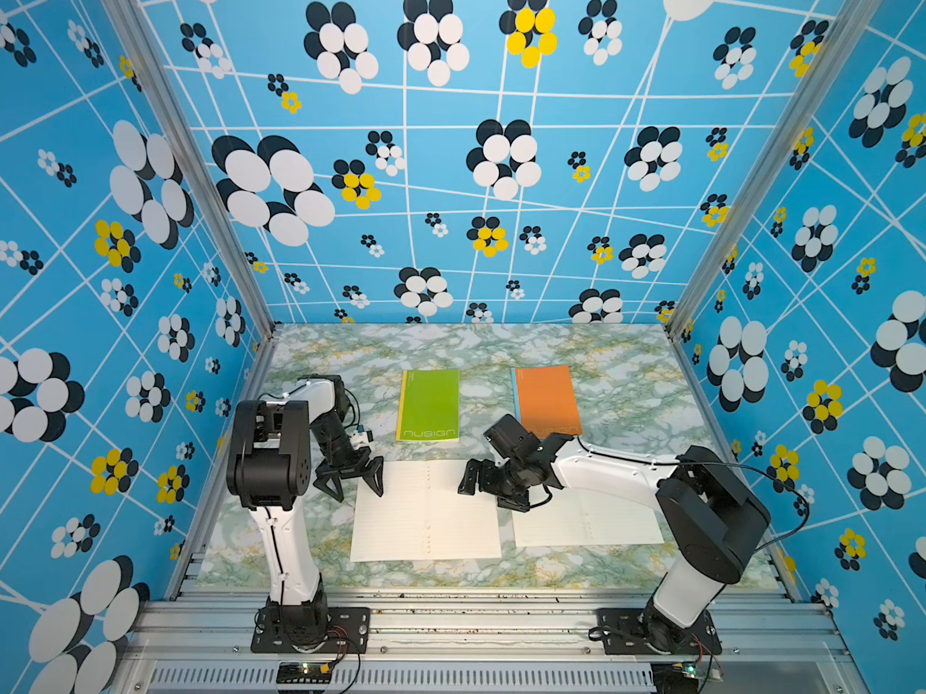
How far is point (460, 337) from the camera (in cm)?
121.1
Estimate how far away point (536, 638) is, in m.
0.755
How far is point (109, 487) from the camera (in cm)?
69.8
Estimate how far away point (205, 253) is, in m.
0.972
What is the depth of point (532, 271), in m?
1.128
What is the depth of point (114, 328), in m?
0.710
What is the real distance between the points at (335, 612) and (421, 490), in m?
0.275
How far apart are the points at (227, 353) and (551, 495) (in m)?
0.870
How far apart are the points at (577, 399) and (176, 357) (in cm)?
91.1
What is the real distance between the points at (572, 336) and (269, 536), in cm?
92.9
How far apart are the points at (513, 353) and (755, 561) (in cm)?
68.0
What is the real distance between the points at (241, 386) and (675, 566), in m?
1.055
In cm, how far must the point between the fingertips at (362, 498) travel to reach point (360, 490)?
2.5
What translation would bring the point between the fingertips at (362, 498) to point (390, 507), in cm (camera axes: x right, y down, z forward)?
5.9, 1.8, -0.5
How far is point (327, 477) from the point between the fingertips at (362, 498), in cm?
8.4
